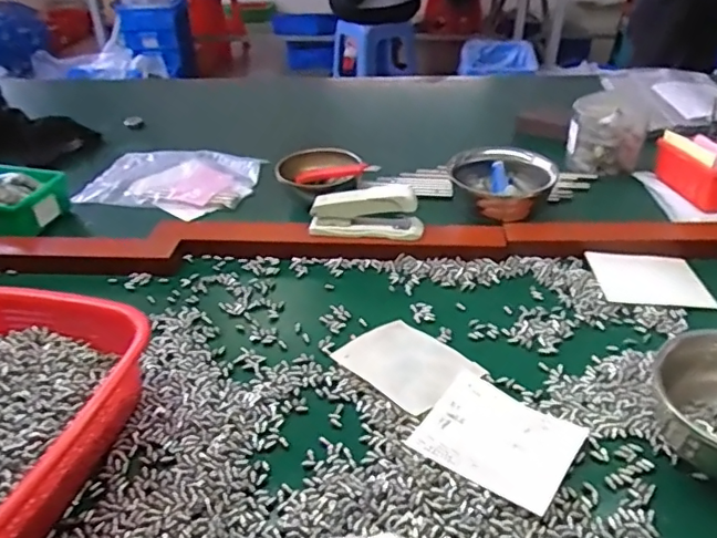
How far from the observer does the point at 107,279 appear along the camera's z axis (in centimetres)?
66.5

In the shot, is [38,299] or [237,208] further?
[237,208]

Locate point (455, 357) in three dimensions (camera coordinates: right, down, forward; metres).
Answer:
(0.087, 0.079, 0.556)

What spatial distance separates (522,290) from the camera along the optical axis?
0.64m

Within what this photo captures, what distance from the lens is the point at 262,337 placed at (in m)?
0.60

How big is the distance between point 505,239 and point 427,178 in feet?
0.67

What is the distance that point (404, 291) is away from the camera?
0.65 meters

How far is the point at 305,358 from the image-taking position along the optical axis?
559 mm

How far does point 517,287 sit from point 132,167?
587 mm

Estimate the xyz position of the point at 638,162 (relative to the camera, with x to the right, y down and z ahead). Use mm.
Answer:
(382, -145, 847)

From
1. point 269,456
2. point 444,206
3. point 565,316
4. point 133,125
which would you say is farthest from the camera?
point 133,125

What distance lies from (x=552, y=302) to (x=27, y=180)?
639 millimetres

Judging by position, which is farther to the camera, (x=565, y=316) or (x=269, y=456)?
(x=565, y=316)

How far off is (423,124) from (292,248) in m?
0.65

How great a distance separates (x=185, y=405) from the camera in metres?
0.52

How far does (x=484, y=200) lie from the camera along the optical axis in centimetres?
70.2

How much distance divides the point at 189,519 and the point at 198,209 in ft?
1.48

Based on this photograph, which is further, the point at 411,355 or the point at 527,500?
the point at 411,355

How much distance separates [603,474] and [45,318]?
0.47m

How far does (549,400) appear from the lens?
51.4cm

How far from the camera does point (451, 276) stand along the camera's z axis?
2.180 feet

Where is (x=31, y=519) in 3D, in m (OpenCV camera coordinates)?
(-0.210, 0.161, 0.400)

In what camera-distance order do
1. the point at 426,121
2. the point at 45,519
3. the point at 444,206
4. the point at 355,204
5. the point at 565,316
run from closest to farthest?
the point at 45,519
the point at 565,316
the point at 355,204
the point at 444,206
the point at 426,121
